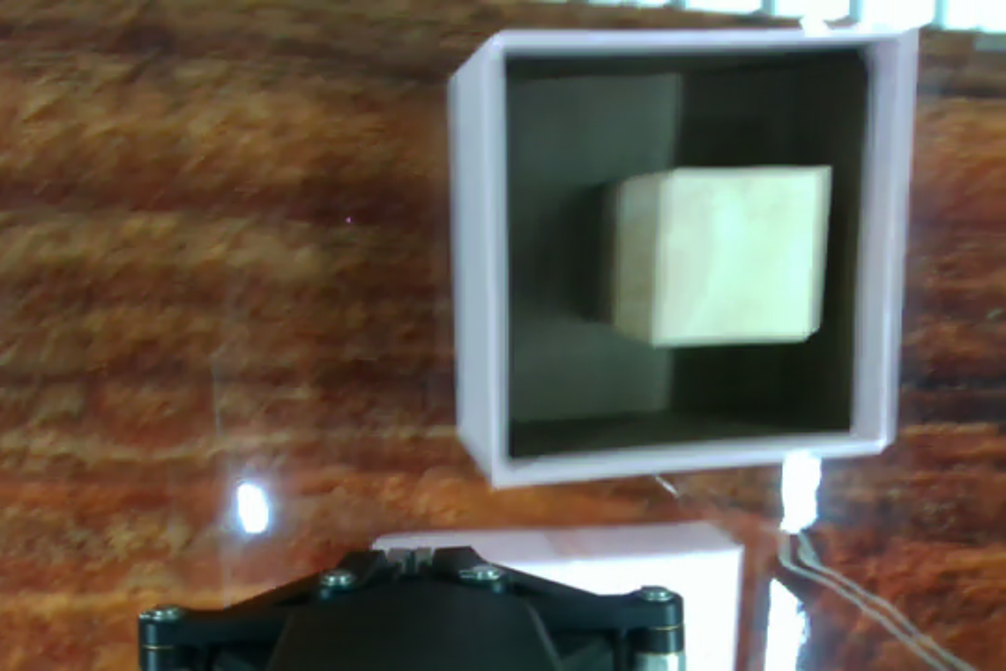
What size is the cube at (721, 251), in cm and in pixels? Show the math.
True span ≈ 6.2 cm
Opposite edges: (721, 168), (721, 343)
Apparent span = 343 − 168 = 175 px
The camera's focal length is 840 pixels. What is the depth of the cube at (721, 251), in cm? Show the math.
Depth = focal length × true span ÷ apparent span = 840 × 6.2 ÷ 175 = 29.8 cm
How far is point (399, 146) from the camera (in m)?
0.340
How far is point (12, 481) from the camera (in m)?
0.339
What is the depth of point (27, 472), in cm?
33.9
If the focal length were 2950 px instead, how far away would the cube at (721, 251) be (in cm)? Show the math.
Depth = focal length × true span ÷ apparent span = 2950 × 6.2 ÷ 175 = 104.5 cm
